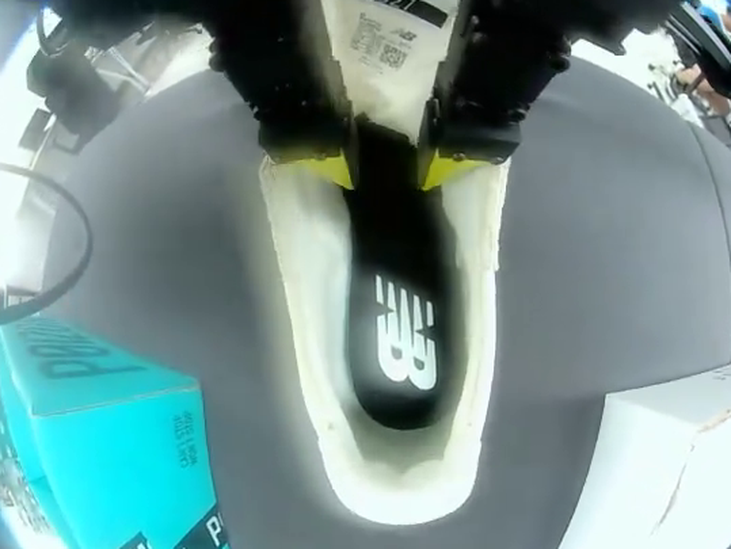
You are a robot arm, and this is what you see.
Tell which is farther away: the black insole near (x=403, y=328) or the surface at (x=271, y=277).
The surface at (x=271, y=277)
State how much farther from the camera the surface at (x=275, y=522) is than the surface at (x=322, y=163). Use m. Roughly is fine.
Around 0.07 m
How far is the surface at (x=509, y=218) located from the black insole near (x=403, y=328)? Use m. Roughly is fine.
Around 0.11 m
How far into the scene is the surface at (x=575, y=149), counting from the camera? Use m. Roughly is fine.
Around 0.18 m
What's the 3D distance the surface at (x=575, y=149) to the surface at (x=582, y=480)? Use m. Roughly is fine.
Around 0.28 m
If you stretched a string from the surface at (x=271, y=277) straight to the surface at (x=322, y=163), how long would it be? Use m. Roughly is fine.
Around 0.12 m
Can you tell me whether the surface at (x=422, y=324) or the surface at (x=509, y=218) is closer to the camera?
The surface at (x=422, y=324)
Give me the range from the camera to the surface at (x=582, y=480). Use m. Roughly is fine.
Around 0.13 m
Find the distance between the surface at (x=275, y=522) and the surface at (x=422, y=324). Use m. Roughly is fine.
Around 0.22 m
